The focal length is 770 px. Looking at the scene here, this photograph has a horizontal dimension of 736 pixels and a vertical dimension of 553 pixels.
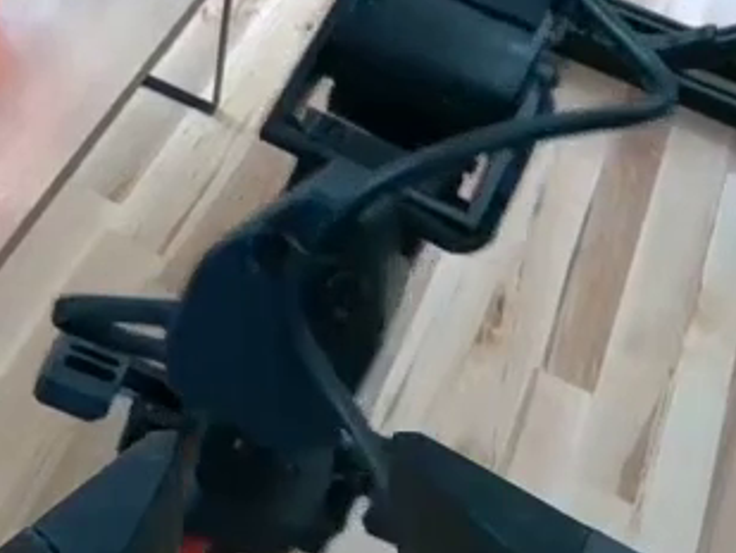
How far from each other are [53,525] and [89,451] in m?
0.411

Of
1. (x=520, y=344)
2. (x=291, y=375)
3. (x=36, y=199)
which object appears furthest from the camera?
(x=520, y=344)

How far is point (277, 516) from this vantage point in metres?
0.252

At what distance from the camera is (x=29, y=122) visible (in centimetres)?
38.4

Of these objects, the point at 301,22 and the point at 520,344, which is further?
the point at 301,22

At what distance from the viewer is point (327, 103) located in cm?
27.3

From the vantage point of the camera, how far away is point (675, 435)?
22.17 inches

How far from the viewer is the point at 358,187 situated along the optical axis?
0.682 feet

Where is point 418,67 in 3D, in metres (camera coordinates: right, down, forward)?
(0.015, -0.066, 0.260)

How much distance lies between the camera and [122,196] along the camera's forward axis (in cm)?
54.6

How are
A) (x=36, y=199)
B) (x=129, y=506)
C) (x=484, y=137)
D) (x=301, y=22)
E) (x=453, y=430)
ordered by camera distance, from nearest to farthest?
(x=129, y=506) → (x=484, y=137) → (x=36, y=199) → (x=453, y=430) → (x=301, y=22)

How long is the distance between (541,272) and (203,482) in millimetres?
402

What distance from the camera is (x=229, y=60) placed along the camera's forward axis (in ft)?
2.092

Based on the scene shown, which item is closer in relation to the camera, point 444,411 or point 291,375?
point 291,375

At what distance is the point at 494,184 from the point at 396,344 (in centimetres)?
29.8

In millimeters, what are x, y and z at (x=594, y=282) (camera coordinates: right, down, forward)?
(164, 6, 613)

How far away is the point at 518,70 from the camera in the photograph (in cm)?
26.2

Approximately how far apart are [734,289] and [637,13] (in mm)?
272

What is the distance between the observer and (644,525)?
0.522m

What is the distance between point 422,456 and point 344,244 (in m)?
0.114

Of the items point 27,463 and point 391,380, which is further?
point 391,380

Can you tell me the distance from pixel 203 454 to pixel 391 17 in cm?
15.6

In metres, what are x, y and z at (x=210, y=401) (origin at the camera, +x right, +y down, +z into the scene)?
(-0.046, 0.036, 0.219)
